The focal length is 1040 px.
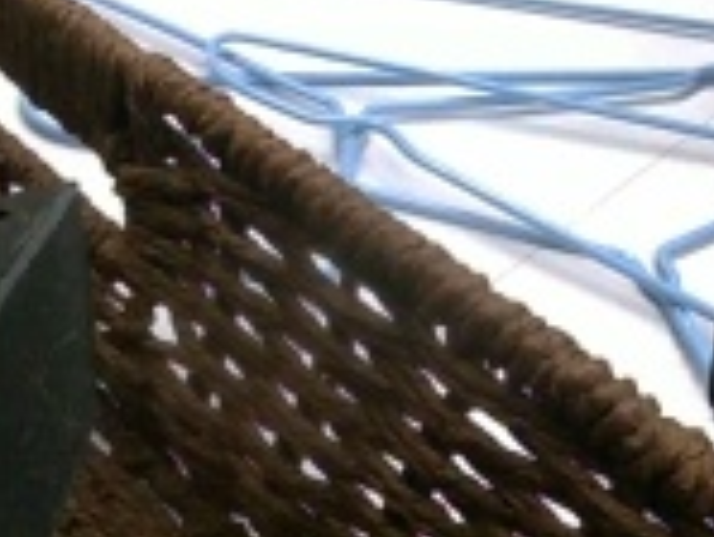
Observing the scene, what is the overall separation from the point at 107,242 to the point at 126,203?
15 mm

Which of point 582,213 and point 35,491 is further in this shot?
point 582,213

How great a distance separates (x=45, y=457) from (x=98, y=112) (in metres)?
0.123

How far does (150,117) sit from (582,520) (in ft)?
0.350

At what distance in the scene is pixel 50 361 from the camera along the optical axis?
0.098 metres

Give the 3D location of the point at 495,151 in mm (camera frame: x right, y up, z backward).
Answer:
(49, 41, -374)

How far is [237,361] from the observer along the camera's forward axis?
0.206 meters

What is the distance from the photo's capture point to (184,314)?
8.36 inches

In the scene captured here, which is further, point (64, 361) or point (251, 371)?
point (251, 371)

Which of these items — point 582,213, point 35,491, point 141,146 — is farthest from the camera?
point 582,213

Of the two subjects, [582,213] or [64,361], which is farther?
[582,213]

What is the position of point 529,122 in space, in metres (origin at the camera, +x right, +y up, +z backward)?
(0.063, 0.053, -0.389)

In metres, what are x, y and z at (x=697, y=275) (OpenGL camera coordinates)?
(0.110, -0.003, -0.339)

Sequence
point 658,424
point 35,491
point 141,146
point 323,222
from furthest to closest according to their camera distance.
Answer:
point 141,146
point 323,222
point 658,424
point 35,491

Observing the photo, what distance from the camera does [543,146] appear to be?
380 millimetres

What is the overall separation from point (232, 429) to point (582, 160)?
0.681 feet

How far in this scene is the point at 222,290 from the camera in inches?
7.92

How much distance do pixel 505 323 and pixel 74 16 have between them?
0.110 metres

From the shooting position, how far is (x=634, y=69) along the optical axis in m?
0.420

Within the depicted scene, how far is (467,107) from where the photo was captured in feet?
1.280

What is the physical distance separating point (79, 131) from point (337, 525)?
0.312 feet

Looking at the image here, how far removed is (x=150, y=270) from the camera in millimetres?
216

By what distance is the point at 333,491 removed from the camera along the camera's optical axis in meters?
0.195
